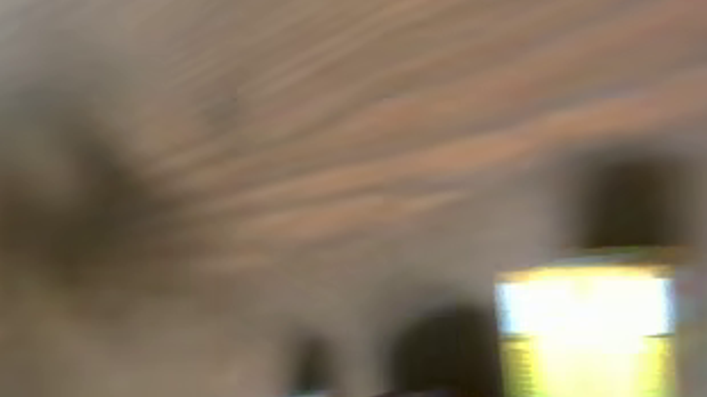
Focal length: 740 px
Would you say pixel column 158, row 144 sits under 0.2 meters away from the camera?
no
Which one is deeper in the image, pixel column 158, row 101 or pixel column 705, row 185?
pixel column 158, row 101
Guess how far pixel column 468, row 44 is from the lens. Round it.
roughly 0.31 meters
At what distance from the camera does pixel column 687, row 357 appear? Round it.
roughly 0.27 meters
